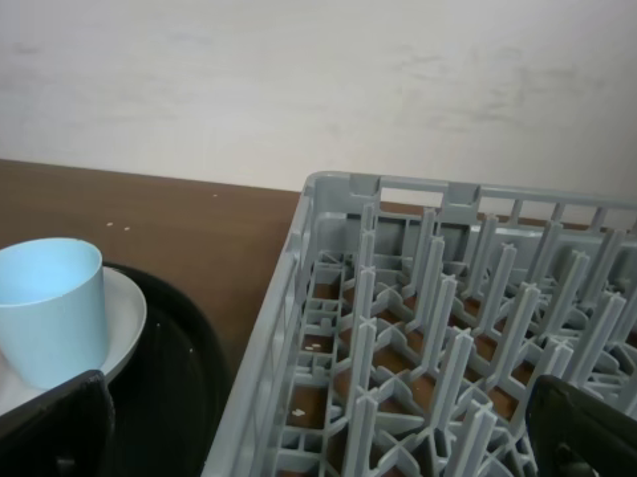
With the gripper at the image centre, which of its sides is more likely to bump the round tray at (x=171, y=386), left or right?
left
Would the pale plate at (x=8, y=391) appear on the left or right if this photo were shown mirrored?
right
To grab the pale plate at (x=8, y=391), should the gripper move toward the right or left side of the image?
left
